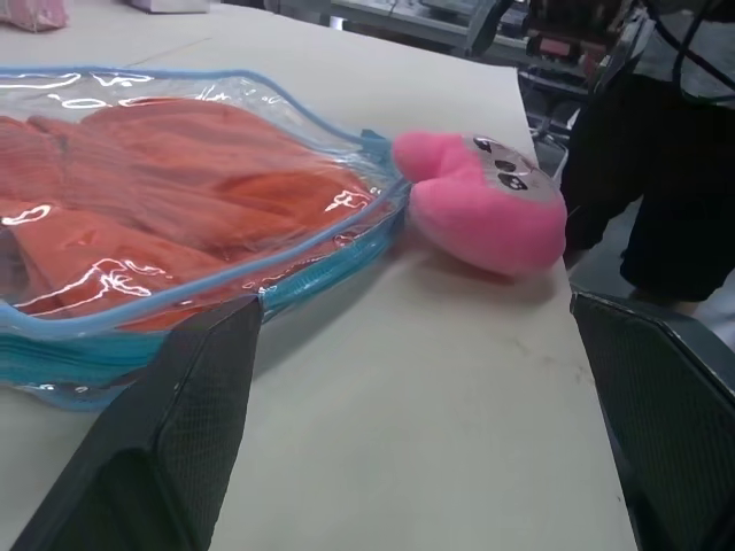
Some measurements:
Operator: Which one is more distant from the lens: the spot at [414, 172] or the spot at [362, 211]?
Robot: spot at [414, 172]
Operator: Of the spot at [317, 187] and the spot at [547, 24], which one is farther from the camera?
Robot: spot at [547, 24]
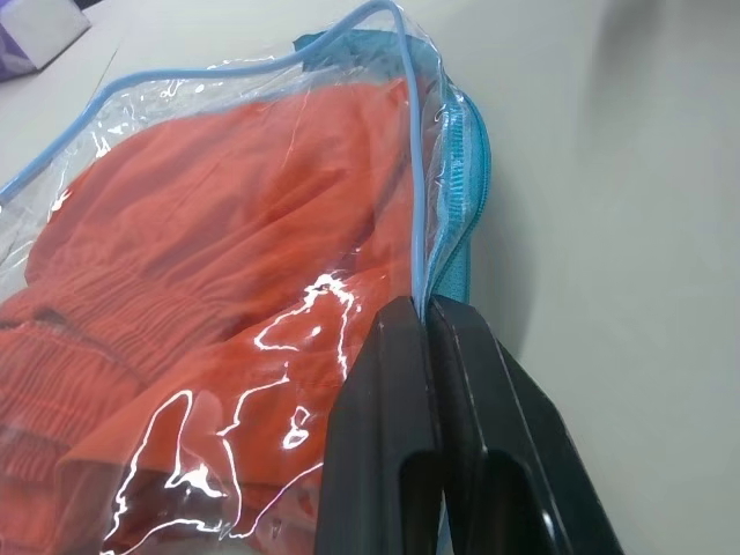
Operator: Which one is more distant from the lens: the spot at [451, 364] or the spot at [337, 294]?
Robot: spot at [337, 294]
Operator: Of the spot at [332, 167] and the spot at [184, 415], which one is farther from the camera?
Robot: spot at [332, 167]
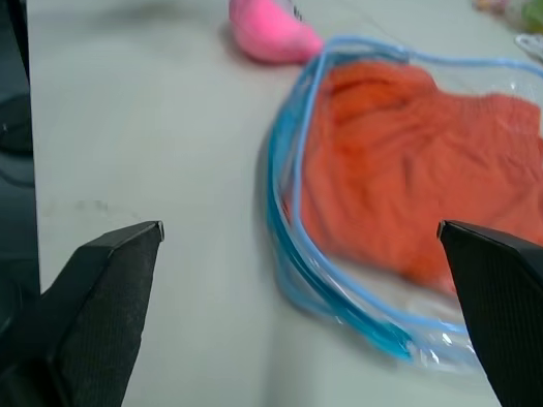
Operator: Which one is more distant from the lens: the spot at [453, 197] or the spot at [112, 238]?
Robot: spot at [453, 197]
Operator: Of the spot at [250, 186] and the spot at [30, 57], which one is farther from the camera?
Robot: spot at [30, 57]
